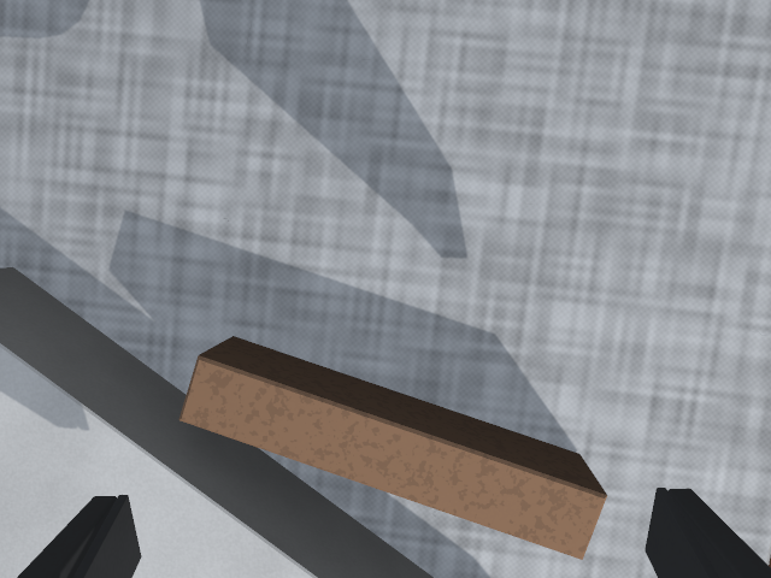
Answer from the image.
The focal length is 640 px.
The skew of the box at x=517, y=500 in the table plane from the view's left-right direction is 18 degrees.
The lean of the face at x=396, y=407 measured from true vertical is 0 degrees.
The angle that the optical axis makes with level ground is 83 degrees.
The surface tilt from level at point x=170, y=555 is 0 degrees.
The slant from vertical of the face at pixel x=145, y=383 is 0 degrees.
